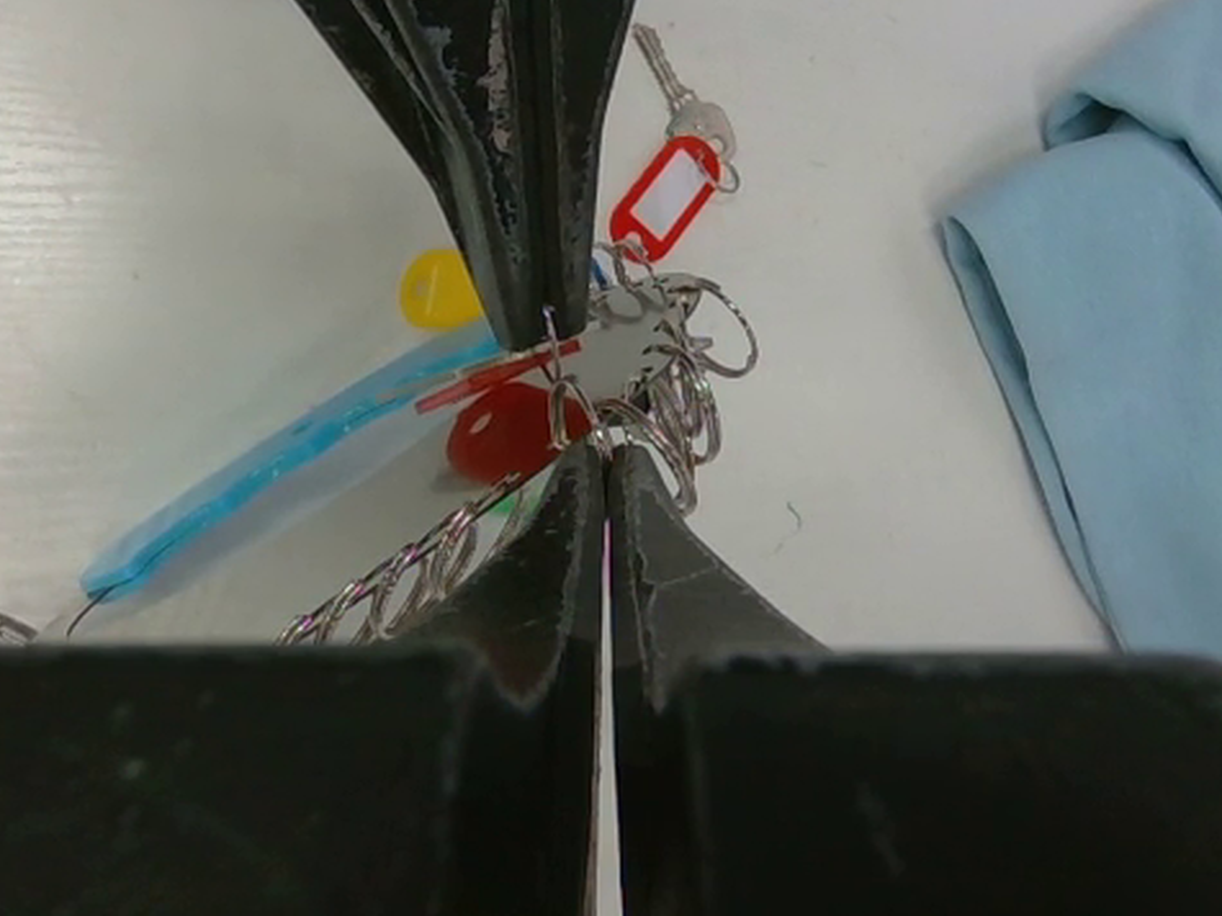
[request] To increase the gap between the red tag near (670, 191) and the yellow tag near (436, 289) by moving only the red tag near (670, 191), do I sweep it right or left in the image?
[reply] Right
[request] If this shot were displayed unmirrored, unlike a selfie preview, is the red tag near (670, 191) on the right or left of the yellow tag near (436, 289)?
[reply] Right
